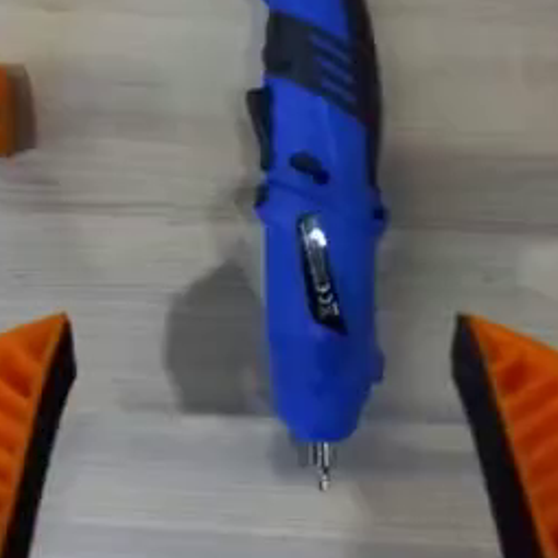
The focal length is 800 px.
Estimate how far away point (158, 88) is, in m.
0.359
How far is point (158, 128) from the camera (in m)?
0.360
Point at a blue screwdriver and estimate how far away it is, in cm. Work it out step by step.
Location: (316, 198)
Edge pixels: (257, 200), (379, 194)
Size in the image = sqrt((379 - 257)^2 + (200 - 194)^2) = 122 px
True size: about 5.0 cm
Distance = focal length * true size / size in the image = 800 * 5.0 / 122 = 32.8 cm
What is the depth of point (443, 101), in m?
0.355
